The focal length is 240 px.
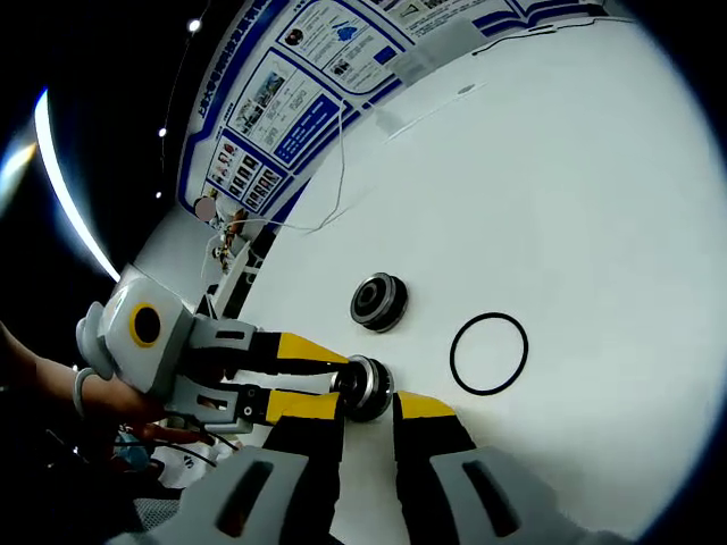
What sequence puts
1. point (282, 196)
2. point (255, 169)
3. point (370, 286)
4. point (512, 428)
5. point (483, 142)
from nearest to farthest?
1. point (512, 428)
2. point (370, 286)
3. point (483, 142)
4. point (255, 169)
5. point (282, 196)

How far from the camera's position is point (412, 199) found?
9.55 inches

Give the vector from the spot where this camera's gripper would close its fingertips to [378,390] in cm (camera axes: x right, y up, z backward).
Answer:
(0.2, -0.2, -0.5)

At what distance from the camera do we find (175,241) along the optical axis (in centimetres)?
322.0

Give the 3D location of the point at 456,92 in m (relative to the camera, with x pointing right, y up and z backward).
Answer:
(0.174, 0.373, -0.343)

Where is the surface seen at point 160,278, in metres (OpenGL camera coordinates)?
(-3.562, 0.038, -2.995)

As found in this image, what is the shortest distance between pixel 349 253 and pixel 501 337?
8.17 inches

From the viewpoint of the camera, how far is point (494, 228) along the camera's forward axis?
144 mm

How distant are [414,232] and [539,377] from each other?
0.159 m

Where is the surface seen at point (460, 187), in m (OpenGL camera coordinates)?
(0.083, 0.083, -0.192)

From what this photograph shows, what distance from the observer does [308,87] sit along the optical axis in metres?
1.640

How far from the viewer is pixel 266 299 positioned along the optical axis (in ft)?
1.508

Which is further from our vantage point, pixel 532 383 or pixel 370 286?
pixel 370 286

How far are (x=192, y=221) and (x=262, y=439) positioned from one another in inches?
182.09

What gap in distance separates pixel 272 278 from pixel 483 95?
1.810 feet

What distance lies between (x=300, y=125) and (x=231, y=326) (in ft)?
8.355

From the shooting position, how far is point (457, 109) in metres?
0.294

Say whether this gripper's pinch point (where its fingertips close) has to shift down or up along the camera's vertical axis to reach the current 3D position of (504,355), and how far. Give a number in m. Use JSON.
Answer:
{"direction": "up", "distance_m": 0.025}

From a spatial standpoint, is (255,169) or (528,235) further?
(255,169)

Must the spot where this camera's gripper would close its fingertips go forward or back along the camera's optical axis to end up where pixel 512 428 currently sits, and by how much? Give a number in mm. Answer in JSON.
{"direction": "back", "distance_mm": 48}

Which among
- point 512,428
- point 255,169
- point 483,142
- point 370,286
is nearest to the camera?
point 512,428

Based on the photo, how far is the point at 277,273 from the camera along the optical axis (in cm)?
49.8

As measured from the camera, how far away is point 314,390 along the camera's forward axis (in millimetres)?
195

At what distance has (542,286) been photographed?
10.1 cm

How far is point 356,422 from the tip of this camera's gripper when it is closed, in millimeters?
41

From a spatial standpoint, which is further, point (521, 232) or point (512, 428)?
point (521, 232)

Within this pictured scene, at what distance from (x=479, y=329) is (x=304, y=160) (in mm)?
2802
